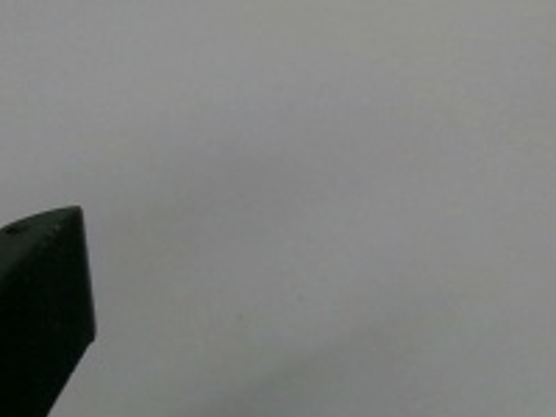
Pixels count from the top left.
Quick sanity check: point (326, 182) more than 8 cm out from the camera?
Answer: yes
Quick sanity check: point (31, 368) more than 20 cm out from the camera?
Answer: no
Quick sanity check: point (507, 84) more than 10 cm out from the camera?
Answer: yes
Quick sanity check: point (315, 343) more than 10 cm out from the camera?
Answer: yes
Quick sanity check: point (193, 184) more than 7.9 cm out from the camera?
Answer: yes
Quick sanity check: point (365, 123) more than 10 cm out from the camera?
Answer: yes
